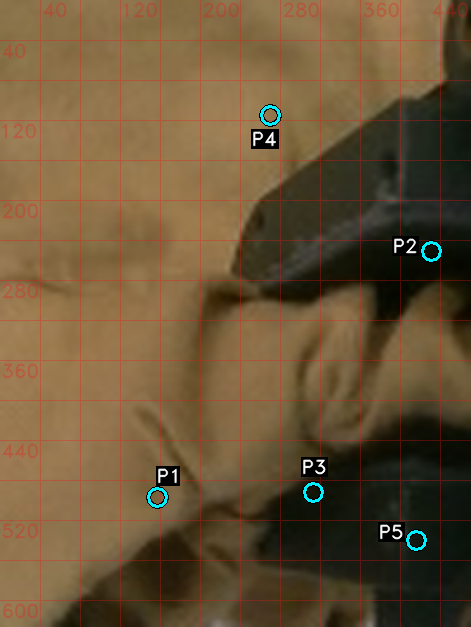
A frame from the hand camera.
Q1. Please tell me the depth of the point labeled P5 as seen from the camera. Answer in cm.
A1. about 6.9 centimetres

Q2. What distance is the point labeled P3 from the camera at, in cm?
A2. about 8.0 centimetres

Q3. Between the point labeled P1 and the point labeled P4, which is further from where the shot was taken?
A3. the point labeled P4

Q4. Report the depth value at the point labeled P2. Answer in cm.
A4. about 7.5 centimetres

